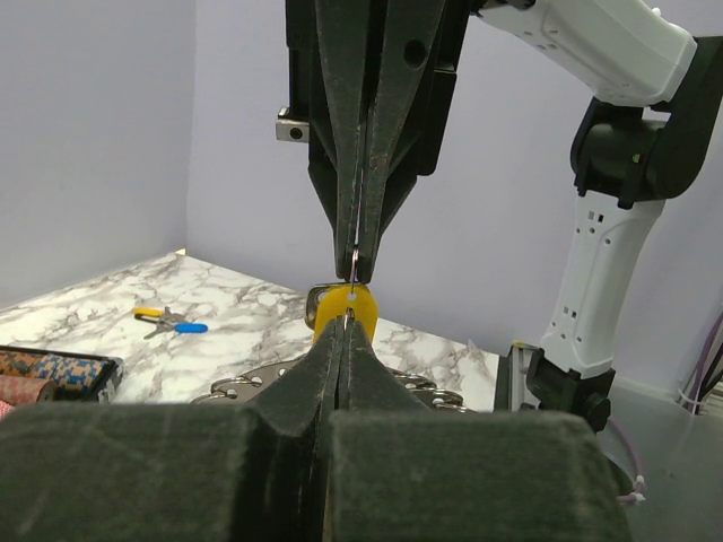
Would you say the spot at (292,184) lies more than 2000 millimetres from where the camera is? True or false? -> False
Determine whether the spot at (211,54) or the spot at (52,140) is closer to the camera. -> spot at (52,140)
Find the distance between the spot at (170,237) and the camera. In mm, please. -> 953
